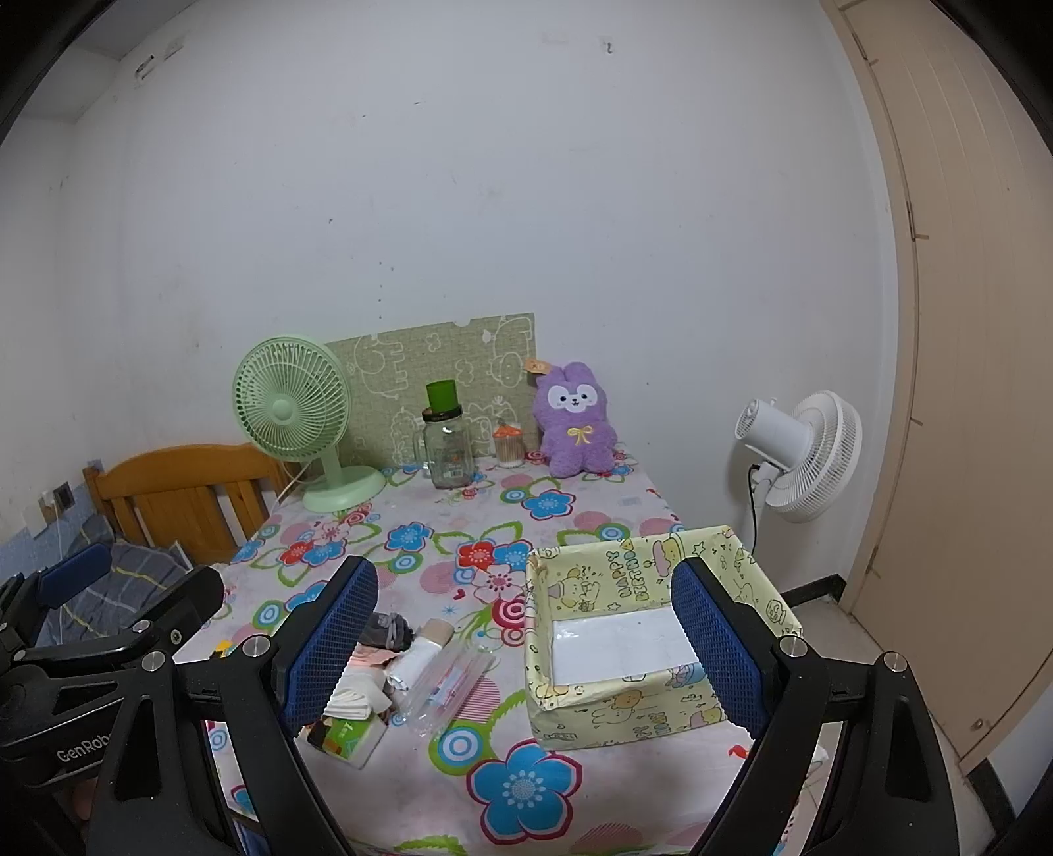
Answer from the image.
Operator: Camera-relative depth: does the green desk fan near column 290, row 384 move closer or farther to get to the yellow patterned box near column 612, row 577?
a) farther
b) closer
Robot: b
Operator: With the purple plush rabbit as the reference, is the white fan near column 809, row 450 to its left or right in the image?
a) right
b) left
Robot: a
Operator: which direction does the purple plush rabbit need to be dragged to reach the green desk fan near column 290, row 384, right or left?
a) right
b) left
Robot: b
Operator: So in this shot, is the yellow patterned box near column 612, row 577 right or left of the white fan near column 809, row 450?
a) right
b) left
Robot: b
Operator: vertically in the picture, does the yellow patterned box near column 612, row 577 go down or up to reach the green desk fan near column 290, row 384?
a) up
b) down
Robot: a
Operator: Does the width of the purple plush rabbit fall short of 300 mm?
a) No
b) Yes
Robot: b
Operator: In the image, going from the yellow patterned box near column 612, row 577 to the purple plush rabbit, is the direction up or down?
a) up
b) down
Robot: a
